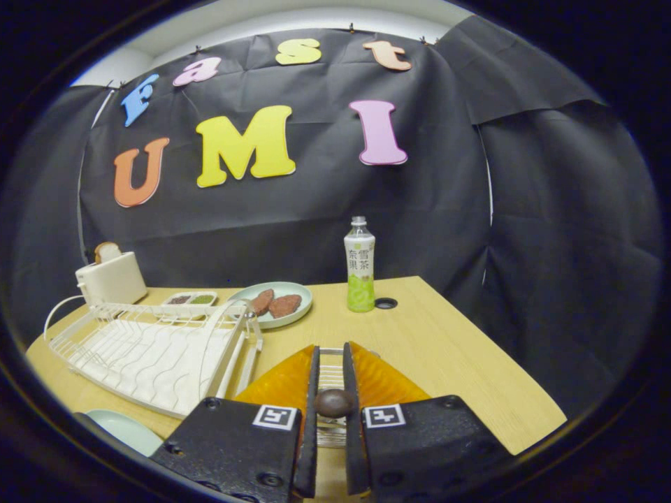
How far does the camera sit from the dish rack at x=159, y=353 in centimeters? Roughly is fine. Maybe 26 cm.
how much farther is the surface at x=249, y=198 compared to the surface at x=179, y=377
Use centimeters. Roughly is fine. Looks like 44 cm.
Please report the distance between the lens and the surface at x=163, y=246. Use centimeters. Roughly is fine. Estimated at 65 cm.
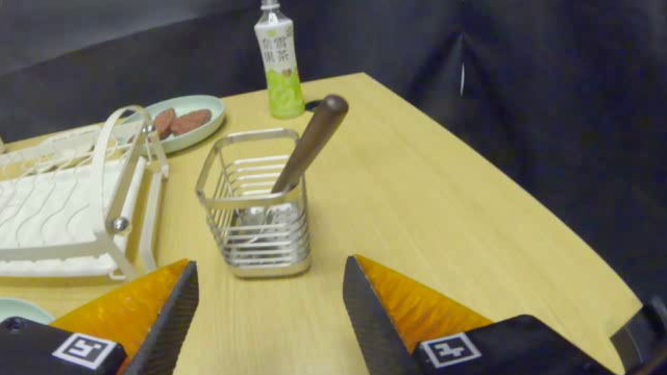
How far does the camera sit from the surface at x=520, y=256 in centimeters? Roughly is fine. Maybe 25 cm.
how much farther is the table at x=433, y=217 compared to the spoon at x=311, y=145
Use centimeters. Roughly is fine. Looks like 15 cm.
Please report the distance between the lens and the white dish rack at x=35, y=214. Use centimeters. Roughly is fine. Estimated at 32 cm.
